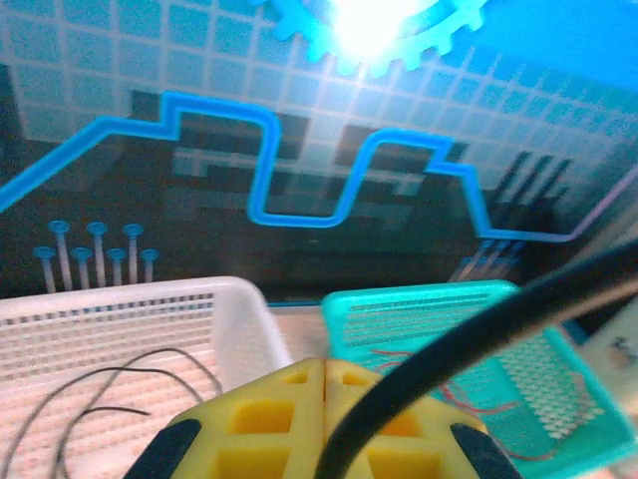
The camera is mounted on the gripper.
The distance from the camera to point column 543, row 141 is 52 cm.
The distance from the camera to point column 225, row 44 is 34 cm.
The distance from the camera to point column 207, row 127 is 39 cm.
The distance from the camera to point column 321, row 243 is 55 cm.
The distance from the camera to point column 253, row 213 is 48 cm.
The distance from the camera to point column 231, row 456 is 6 cm.
